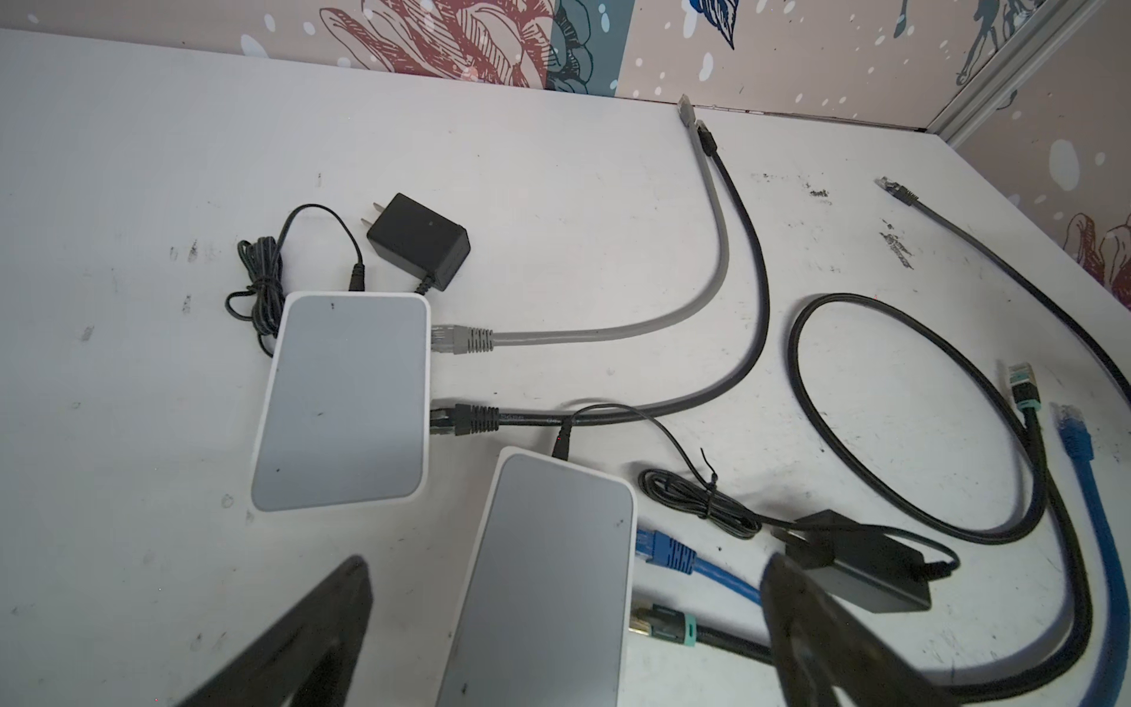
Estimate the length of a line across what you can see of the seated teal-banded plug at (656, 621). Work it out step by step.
Real span ≈ 3.1 cm
Edges: (630, 614), (697, 632)
Span in the image = √((697 − 630)² + (632 − 614)²) = 69 px
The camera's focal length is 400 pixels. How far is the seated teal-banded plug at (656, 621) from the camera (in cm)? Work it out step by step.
Distance from the camera = focal length × real span / span in the image = 400 × 3.1 / 69 = 18.0 cm
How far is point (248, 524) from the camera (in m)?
0.171
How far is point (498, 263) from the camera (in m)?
0.278
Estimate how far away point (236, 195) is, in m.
0.260
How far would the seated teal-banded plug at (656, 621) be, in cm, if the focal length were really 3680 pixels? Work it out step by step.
Distance from the camera = focal length × real span / span in the image = 3680 × 3.1 / 69 = 165.3 cm
